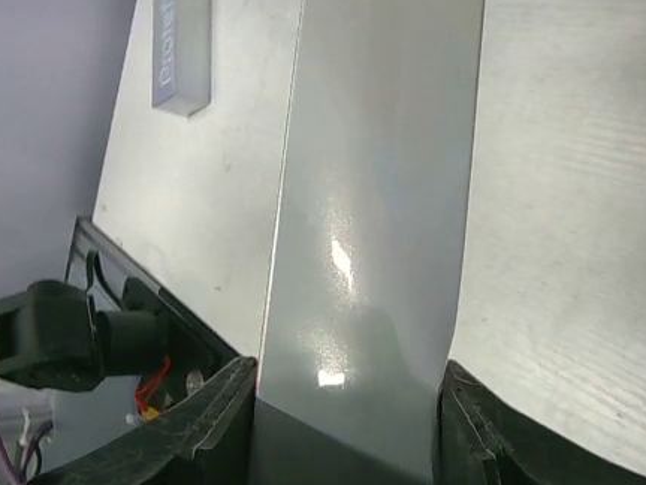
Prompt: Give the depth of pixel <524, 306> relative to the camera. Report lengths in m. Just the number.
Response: 0.297

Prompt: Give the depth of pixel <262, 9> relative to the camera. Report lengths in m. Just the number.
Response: 0.511

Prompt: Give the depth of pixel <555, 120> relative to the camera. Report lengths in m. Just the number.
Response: 0.296

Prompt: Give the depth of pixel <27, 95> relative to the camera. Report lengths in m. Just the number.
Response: 0.711

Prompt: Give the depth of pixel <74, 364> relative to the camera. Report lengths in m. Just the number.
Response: 0.481

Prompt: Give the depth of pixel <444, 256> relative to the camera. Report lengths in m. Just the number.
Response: 0.121

